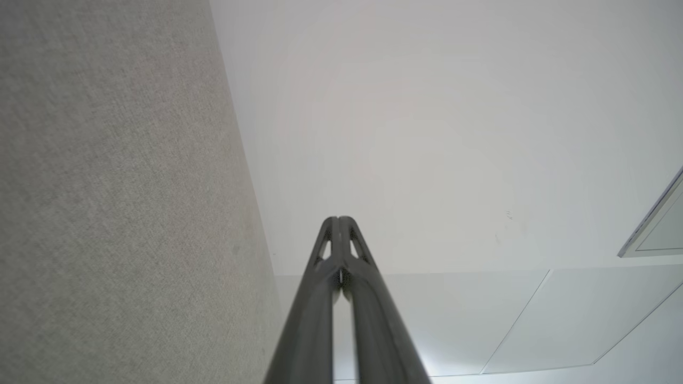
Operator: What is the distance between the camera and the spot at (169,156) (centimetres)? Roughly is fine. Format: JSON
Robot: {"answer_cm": 21}
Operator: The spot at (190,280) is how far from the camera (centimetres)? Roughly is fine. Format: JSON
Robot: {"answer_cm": 24}
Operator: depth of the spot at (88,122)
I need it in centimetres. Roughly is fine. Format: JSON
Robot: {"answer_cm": 15}
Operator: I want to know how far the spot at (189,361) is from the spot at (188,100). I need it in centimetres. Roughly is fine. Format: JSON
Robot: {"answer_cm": 24}
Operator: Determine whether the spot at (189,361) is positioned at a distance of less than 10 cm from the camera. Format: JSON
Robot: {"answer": false}
